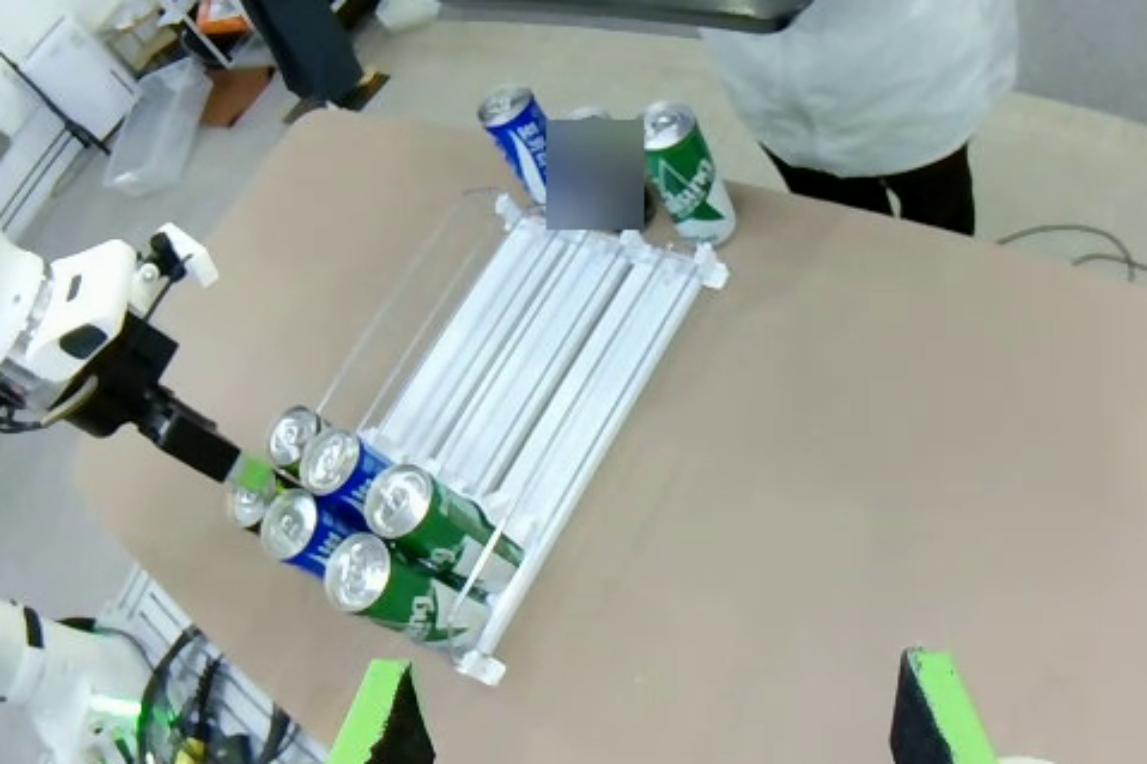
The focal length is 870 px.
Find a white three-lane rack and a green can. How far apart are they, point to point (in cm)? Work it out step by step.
White three-lane rack: pixel (530, 331), depth: about 74.6 cm
Green can: pixel (681, 164), depth: about 64.6 cm
Difference in the image plane: about 17.7 cm
Depth difference = 74.6 - 64.6 = 10.0 cm
Straight-line distance = sqrt(difference in the image plane^2 + depth difference^2) = sqrt(17.7^2 + 10.0^2) = 20.3 cm
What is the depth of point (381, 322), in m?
0.822
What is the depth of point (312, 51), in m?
2.361
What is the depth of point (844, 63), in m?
0.777
